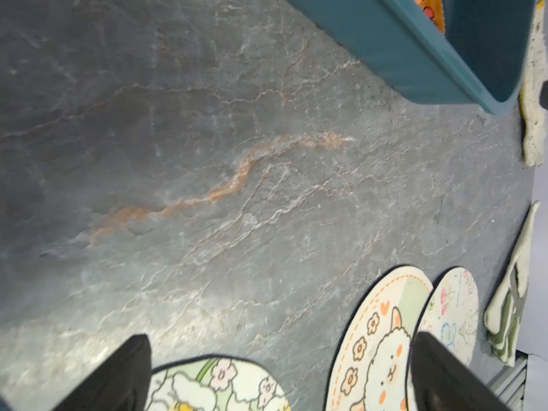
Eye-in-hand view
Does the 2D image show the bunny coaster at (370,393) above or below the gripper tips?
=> The bunny coaster at (370,393) appears below the gripper tips in the 2D image.
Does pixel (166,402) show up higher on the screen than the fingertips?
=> No.
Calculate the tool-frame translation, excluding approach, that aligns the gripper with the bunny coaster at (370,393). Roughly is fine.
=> To center the bunny coaster at (370,393) on the tool axis, the gripper moves 0.09 m right and 0.18 m down.
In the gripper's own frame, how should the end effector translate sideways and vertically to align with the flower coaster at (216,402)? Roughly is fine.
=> To center the flower coaster at (216,402) on the tool axis, the gripper moves 0.03 m left and 0.10 m down.
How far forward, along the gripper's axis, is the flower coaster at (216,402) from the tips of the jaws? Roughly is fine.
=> Approximately 0.04 m.
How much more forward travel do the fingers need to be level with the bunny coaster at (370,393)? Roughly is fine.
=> I'd say 0.09 m.
